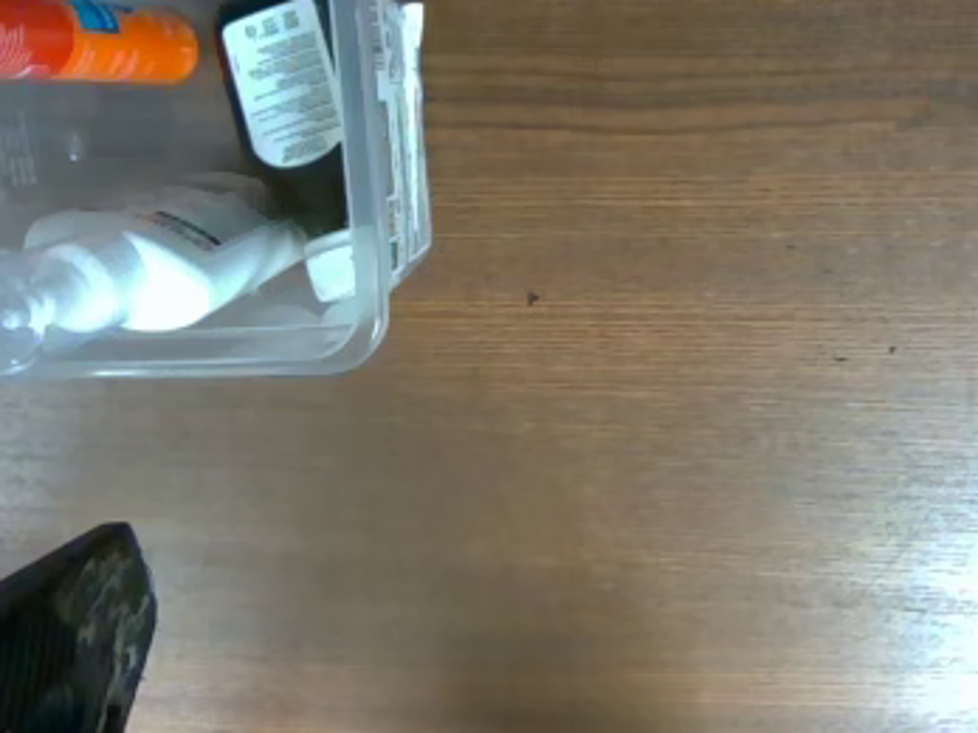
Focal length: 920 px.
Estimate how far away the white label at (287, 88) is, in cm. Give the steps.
Actual span ≈ 5.4 cm
Endpoints: (266, 12), (308, 161)
Span in the image = √((308 − 266)² + (161 − 12)²) = 155 px
Distance from the camera = focal length × actual span ÷ span in the image = 920 × 5.4 ÷ 155 = 32.1 cm
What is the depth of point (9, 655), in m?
0.07
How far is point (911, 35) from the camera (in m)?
0.33
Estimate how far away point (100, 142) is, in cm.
37.3
